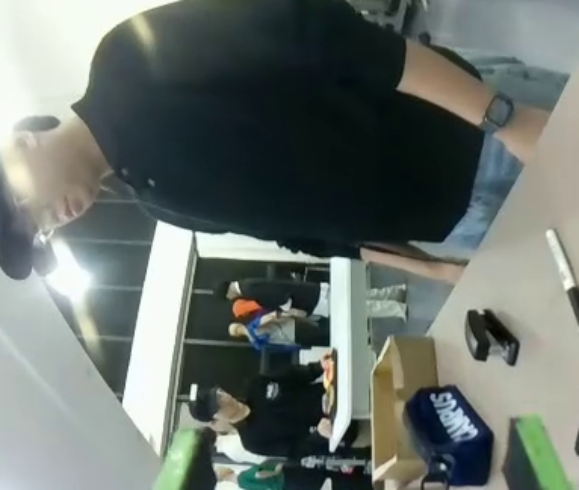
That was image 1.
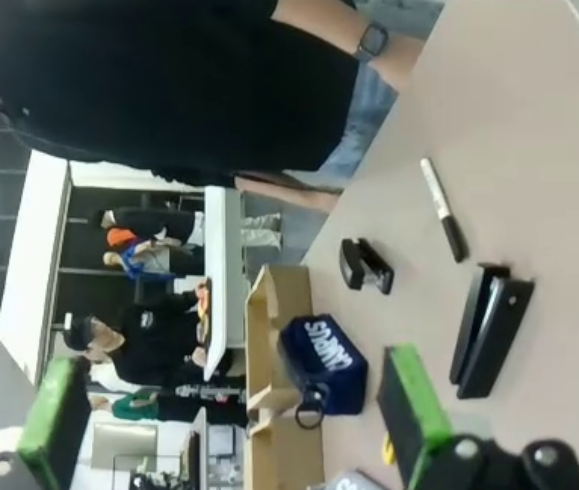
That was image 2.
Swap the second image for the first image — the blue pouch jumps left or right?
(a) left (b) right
b
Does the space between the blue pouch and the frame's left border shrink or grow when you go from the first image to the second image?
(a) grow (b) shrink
b
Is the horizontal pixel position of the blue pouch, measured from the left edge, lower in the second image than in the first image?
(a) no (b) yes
b
